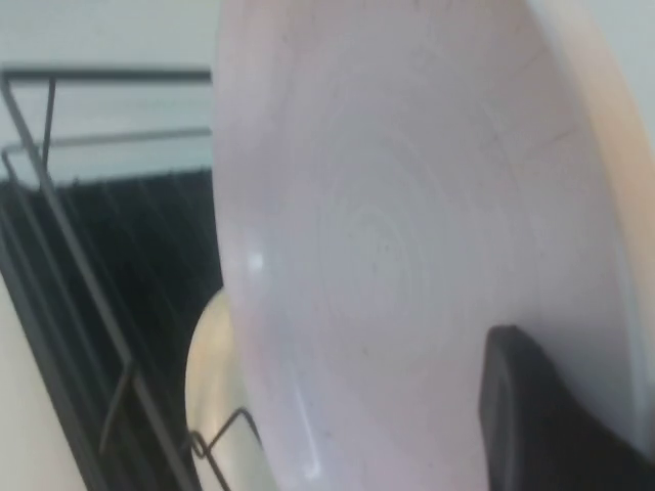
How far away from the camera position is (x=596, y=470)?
71 millimetres

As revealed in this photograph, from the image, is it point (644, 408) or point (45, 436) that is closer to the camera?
point (644, 408)

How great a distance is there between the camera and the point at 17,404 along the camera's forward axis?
0.379 metres

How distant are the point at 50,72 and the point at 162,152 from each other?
4.73 inches

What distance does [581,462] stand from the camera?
0.072 metres

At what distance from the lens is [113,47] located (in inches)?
23.85

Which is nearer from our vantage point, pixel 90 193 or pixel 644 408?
pixel 644 408

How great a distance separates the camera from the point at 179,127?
2.004 feet

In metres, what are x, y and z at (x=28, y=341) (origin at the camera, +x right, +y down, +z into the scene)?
(-0.189, 0.058, 0.406)

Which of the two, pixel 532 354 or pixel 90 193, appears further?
pixel 90 193

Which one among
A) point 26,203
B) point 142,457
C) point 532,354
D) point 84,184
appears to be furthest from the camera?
point 84,184

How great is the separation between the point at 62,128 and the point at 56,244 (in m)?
0.156

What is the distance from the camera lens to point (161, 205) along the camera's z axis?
0.532 meters

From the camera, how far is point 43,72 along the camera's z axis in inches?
22.01

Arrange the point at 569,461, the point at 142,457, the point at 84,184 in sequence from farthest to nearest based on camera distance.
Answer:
the point at 84,184 > the point at 142,457 > the point at 569,461

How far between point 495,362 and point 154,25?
60.4 centimetres

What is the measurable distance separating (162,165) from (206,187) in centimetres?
4.4

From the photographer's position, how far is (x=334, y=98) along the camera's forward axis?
17.0 cm

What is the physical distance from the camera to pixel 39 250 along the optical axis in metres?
0.431

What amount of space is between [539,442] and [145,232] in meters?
0.461

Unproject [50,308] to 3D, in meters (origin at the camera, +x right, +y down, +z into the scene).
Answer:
(-0.176, 0.037, 0.409)

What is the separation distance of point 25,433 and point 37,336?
2.50 inches

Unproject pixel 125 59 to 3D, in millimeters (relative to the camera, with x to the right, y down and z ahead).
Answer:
(-194, -193, 624)
